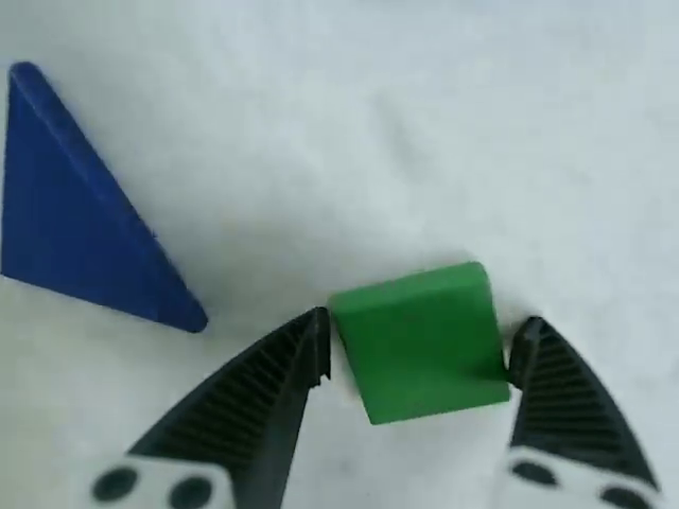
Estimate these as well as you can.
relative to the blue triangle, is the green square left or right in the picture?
right
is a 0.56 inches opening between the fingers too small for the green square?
yes
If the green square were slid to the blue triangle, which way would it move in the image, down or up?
up
